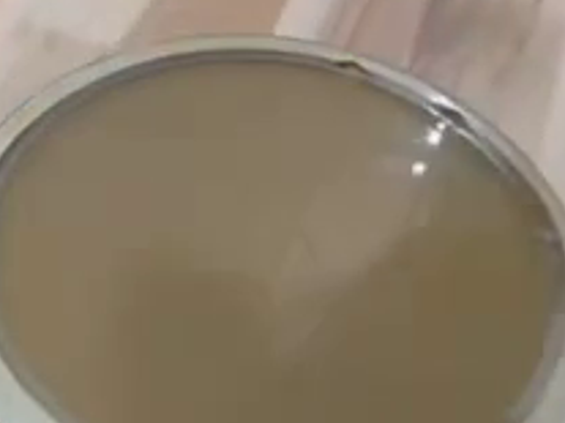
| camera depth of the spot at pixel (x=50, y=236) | 81mm |
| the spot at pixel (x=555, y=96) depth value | 274mm |
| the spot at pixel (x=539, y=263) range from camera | 86mm |
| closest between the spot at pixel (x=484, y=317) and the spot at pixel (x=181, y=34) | The spot at pixel (x=484, y=317) |
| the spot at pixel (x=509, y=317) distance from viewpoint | 83mm |
